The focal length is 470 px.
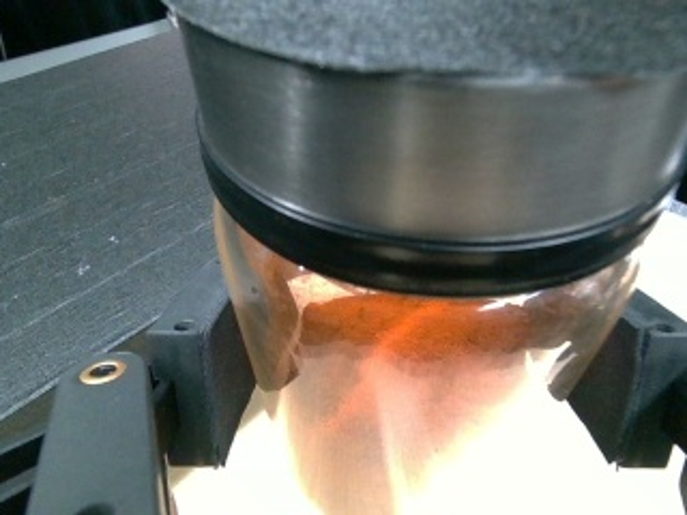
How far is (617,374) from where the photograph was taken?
0.251ft

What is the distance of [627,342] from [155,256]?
0.425ft

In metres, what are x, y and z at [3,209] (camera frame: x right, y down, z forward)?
(-0.118, -0.017, 0.165)

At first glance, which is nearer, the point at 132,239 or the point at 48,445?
the point at 48,445

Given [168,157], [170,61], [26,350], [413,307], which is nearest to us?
[413,307]

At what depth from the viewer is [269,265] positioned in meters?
0.058

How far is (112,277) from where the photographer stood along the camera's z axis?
0.142 m

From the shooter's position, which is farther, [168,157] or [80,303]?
[168,157]

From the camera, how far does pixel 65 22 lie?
1.687m

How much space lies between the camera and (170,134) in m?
0.198

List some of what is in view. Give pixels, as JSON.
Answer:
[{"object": "jar", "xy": [419, 355]}]

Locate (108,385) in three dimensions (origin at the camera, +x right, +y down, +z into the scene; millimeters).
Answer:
(-33, 18, 66)

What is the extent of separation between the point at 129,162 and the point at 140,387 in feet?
0.467

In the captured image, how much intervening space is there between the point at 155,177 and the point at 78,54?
1.931 m

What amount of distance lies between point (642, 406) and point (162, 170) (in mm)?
168

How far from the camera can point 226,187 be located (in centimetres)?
5.7

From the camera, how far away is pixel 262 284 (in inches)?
2.41

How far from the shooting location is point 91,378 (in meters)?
0.068
